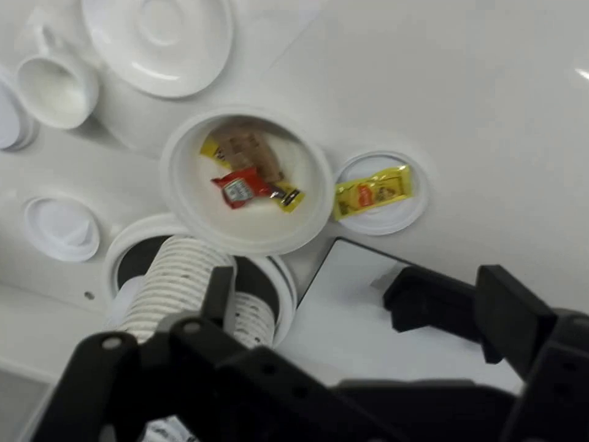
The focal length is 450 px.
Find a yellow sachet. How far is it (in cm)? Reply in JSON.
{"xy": [375, 191], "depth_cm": 42.9}
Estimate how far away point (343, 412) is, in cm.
7.7
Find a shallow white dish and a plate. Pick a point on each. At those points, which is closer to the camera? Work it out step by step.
Shallow white dish: at (392, 225), depth: about 45.2 cm
Plate: at (164, 55), depth: about 38.0 cm
Comparison: 38.0 < 45.2
Closer: plate
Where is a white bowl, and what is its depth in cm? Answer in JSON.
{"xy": [254, 231], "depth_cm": 44.5}
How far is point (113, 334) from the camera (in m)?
0.108
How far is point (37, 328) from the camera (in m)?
0.574
